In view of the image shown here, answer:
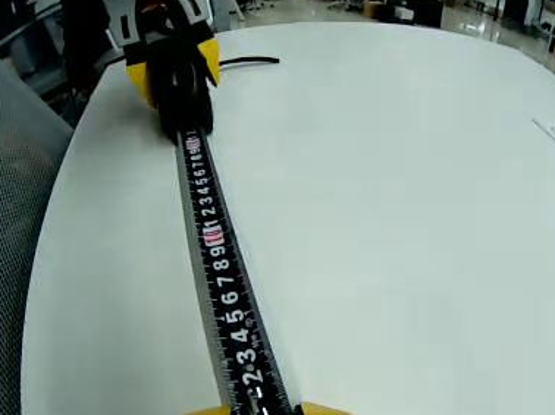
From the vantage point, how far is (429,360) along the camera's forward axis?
0.410ft

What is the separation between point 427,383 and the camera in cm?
11.7

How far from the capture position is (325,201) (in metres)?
0.200

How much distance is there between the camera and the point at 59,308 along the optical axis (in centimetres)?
15.0

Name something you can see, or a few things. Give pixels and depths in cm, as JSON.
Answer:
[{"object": "blade", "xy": [223, 273], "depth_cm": 15.1}]

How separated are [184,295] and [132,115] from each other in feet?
0.815

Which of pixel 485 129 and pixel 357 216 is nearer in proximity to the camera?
pixel 357 216

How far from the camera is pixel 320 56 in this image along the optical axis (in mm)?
410

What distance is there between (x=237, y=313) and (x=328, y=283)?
2.07 inches

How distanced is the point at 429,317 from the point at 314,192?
0.353 ft

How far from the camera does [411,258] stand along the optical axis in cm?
16.7

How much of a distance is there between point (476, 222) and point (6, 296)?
1.126 feet

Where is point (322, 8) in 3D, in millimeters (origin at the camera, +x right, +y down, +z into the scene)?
(682, -3086, 3997)

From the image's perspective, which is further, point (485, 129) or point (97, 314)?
point (485, 129)

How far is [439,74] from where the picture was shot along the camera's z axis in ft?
1.273

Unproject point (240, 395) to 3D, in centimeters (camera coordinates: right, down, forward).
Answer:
(-1.5, 7.3, 10.4)

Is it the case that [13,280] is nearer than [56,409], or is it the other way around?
[56,409]

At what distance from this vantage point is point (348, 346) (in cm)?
13.3
